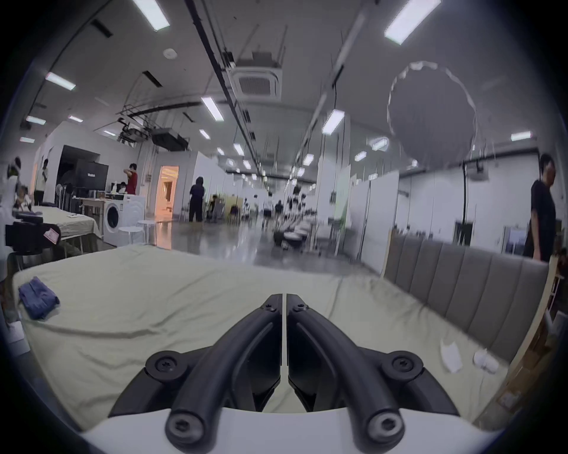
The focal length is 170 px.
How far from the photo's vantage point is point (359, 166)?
6.583 m

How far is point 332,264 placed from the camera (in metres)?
3.229

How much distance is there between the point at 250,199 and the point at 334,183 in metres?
3.787

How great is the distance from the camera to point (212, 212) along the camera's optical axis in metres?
6.658

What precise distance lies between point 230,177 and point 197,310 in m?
7.930

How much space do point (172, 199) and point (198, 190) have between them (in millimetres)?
3006

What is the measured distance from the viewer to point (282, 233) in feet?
13.869

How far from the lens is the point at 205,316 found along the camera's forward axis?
47.0cm

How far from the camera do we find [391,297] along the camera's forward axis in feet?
2.506

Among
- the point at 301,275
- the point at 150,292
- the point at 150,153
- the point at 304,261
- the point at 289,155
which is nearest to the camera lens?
the point at 150,292

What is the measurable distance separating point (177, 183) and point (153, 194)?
134.1 centimetres

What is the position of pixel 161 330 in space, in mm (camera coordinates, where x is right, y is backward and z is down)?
(-343, -332, 290)

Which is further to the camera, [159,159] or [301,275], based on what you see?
[159,159]

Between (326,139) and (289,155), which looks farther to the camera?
(289,155)

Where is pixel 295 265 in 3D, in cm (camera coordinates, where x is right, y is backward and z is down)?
(20.6, -288.5, 67.2)

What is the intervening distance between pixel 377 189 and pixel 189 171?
6.862 metres

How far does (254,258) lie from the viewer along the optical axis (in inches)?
119.09

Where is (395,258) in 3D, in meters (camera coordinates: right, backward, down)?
(0.789, -1.005, 0.221)

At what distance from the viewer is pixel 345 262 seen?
341.3 centimetres

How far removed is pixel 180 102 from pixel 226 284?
5735mm

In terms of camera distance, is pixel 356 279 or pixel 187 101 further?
pixel 187 101

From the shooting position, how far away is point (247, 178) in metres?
7.717

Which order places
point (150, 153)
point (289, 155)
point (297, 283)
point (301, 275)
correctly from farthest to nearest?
point (289, 155) → point (150, 153) → point (301, 275) → point (297, 283)
